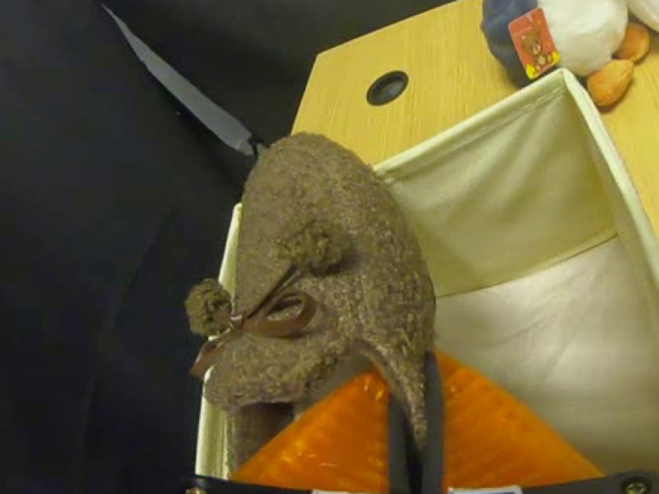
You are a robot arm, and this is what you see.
### I'm trying to tell which is farther from the camera, the brown fuzzy shoe at (319, 286) or the point at (414, 136). Reply in plain English.
Comparing the brown fuzzy shoe at (319, 286) with the point at (414, 136), the object at greater depth is the point at (414, 136).

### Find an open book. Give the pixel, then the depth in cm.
There isn't an open book in this view.

### Let me check the distance from the point at (174, 133) to the point at (445, 50). Give it in cm. Reply in plain English.
A straight line from the point at (174, 133) to the point at (445, 50) would be 52.4 centimeters long.

### Camera-to-point at (132, 75) range (cm)? Reply in plain English.
The estimated depth of the point at (132, 75) from the camera is 76.2 centimeters.

